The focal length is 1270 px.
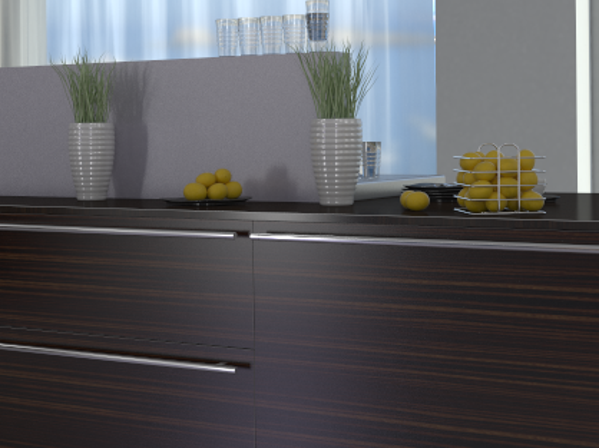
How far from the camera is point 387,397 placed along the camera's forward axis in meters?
3.19

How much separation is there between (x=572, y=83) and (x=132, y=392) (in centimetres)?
348

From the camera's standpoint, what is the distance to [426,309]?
3119 millimetres

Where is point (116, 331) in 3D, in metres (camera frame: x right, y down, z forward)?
(-0.51, 0.30, 3.59)

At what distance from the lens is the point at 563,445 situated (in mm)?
2973

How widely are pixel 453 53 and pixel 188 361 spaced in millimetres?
3549

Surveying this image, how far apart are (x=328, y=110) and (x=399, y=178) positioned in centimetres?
66

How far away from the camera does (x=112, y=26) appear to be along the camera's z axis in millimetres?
7788

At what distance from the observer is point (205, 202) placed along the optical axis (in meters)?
3.60

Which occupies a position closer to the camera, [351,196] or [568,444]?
[568,444]

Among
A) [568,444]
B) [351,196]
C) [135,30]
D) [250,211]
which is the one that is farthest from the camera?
[135,30]

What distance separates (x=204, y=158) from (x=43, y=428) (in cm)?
95

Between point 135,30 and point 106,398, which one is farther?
point 135,30

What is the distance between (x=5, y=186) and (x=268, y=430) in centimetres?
154

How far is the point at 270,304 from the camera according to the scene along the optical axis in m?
3.33

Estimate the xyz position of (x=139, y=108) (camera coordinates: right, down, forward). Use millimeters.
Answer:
(-517, -375, 4079)

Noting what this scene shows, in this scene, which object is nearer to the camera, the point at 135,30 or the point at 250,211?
the point at 250,211

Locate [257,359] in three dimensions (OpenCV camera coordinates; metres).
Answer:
(-0.11, 0.36, 3.37)

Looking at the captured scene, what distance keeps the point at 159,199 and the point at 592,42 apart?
3.26 meters

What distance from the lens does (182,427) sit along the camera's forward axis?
3.50 meters

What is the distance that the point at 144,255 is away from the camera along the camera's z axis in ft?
11.6

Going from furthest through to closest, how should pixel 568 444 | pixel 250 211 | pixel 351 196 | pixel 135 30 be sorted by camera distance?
pixel 135 30, pixel 351 196, pixel 250 211, pixel 568 444

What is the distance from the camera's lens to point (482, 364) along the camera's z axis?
3057 millimetres
